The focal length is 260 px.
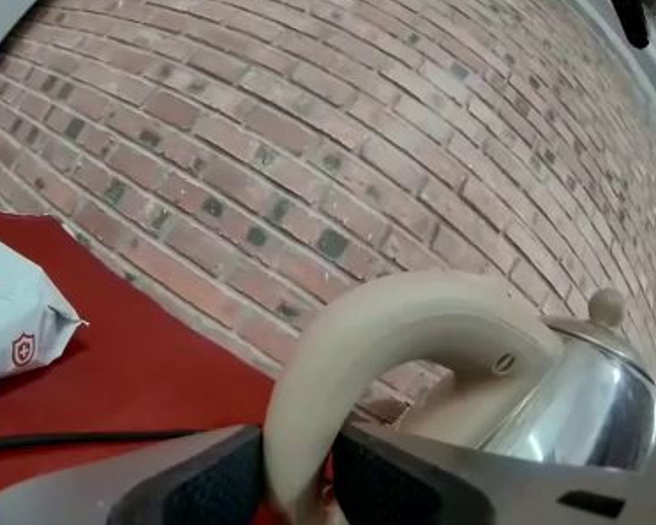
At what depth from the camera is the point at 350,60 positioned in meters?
0.446

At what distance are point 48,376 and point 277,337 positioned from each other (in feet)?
1.023

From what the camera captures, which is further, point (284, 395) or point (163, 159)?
point (163, 159)

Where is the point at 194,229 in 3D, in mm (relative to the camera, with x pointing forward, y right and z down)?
(384, -206, -55)

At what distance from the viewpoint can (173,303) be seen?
37.0cm

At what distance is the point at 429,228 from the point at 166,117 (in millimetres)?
487

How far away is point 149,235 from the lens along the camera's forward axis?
37.0 cm

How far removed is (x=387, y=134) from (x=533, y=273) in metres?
0.395

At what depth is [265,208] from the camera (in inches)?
15.94

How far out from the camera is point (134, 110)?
37.5 centimetres

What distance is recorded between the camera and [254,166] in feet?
1.331

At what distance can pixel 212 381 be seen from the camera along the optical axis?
0.862ft

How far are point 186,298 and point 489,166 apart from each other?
596 mm

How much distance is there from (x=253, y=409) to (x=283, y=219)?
10.88 inches

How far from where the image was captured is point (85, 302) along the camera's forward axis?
8.50 inches

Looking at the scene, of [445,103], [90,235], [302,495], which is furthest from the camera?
[445,103]

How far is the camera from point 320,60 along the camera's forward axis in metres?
0.436

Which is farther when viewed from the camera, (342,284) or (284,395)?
(342,284)

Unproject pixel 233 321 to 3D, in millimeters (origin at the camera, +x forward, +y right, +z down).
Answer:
(386, -145, 91)

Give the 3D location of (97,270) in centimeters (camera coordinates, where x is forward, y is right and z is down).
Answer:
(30.6, -33.6, 0.3)

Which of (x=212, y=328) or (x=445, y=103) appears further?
(x=445, y=103)

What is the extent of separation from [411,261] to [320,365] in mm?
382

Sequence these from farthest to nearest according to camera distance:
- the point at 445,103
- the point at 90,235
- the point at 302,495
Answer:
1. the point at 445,103
2. the point at 90,235
3. the point at 302,495
